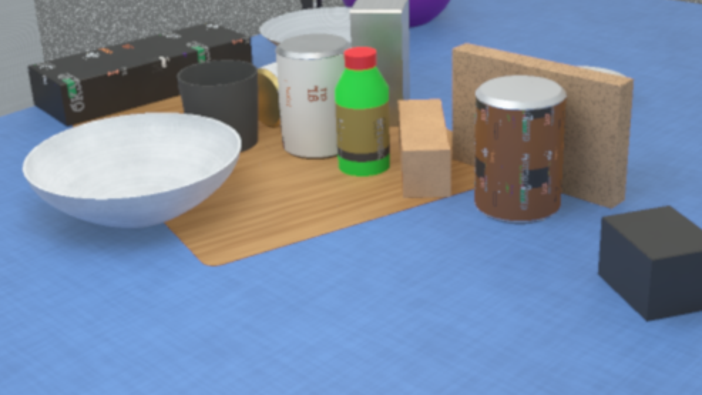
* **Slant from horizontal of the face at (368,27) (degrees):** 90 deg
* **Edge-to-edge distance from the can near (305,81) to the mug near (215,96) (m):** 0.024 m
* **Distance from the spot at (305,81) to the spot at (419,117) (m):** 0.114 m
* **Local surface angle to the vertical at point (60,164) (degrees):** 41 deg
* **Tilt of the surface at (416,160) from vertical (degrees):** 0 deg
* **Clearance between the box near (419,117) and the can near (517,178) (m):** 0.023 m
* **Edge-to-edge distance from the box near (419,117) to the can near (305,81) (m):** 0.045 m
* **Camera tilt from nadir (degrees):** 64 deg
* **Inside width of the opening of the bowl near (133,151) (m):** 0.188 m
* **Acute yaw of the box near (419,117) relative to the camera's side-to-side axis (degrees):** 89 deg
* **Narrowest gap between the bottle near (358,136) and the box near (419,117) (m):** 0.010 m
